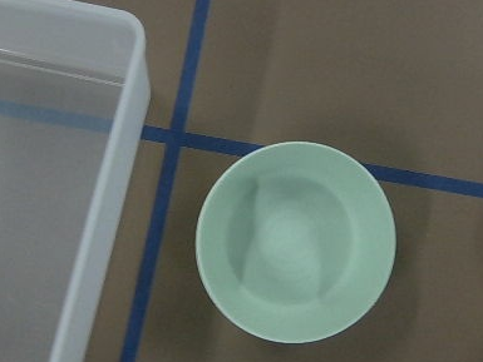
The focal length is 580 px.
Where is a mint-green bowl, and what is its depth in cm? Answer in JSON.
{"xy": [296, 242], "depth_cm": 38.9}
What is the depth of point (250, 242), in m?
0.386
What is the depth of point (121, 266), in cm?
37.9
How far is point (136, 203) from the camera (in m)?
0.384
